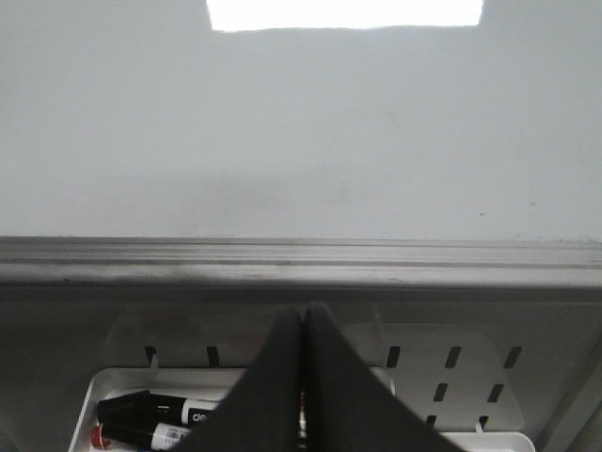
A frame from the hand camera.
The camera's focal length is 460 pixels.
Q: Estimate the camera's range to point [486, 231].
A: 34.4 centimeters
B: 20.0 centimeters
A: B
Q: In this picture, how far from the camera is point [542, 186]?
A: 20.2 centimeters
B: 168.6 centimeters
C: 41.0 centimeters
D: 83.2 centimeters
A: A
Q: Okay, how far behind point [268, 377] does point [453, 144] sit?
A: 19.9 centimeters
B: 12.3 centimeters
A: B
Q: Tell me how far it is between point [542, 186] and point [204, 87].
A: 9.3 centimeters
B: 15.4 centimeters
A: B
